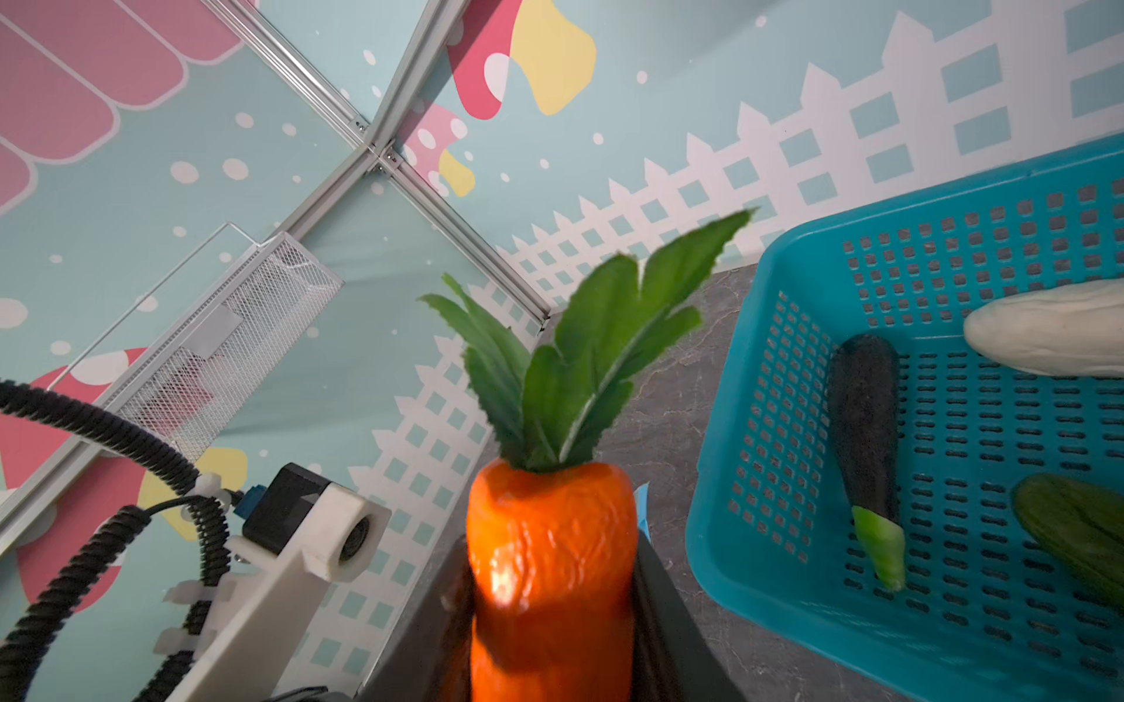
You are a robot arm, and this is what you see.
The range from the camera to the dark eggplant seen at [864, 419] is 26 cm.
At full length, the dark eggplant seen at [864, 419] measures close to 14 cm.
